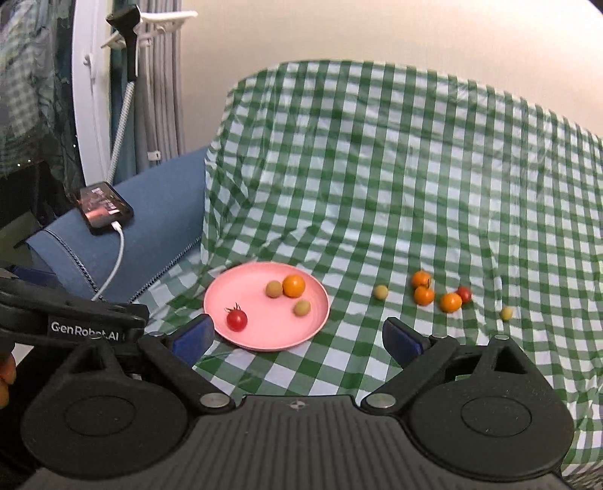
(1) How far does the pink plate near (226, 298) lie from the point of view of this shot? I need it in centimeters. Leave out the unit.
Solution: 45.5
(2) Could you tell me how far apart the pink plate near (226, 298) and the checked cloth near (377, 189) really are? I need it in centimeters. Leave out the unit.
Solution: 44.8
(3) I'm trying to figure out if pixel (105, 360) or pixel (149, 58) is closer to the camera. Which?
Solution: pixel (105, 360)
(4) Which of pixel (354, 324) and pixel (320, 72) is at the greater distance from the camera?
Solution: pixel (320, 72)
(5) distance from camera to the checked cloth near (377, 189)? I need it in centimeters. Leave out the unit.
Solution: 67.1
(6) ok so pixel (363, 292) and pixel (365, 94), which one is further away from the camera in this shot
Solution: pixel (365, 94)
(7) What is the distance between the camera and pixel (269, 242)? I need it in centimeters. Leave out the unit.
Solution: 58.3
